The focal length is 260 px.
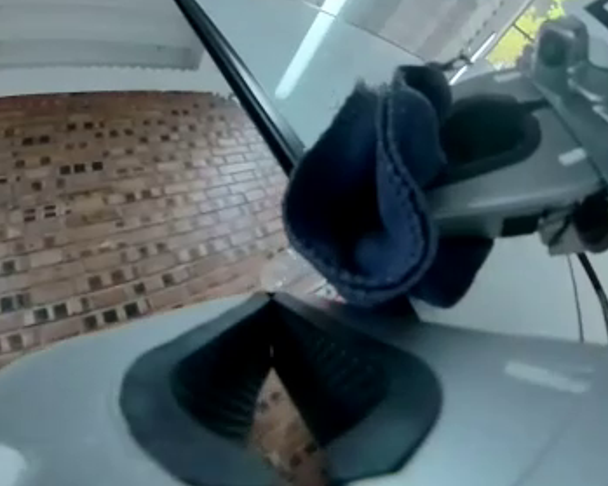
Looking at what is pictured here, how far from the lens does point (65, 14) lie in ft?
2.108

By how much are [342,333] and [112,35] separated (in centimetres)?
176.6

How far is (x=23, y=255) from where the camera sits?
0.591 meters

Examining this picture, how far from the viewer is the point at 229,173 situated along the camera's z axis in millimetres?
1210

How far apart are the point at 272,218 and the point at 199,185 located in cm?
38.3

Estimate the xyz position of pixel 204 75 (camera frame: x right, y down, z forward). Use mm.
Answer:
(-633, -1077, 1390)

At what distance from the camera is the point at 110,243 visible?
0.793m

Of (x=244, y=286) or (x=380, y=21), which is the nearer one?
(x=244, y=286)

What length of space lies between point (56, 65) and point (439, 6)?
3.789 metres

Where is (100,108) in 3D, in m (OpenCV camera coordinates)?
(-0.955, -0.587, 0.889)

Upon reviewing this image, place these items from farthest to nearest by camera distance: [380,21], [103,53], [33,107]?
[380,21], [103,53], [33,107]

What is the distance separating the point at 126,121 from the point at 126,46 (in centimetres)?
61.0

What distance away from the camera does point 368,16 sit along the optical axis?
1889mm

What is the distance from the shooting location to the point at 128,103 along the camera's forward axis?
3.241ft

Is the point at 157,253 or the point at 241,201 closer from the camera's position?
the point at 157,253

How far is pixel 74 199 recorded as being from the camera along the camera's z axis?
2.432 feet

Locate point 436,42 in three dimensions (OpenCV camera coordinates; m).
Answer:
(1.874, -2.458, 2.686)

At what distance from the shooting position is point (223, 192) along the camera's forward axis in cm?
115.4

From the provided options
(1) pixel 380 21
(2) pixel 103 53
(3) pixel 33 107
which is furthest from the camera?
(1) pixel 380 21

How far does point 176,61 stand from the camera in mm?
1321

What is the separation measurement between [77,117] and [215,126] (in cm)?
71.1

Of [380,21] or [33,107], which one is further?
[380,21]

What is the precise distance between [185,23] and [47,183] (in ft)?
4.085
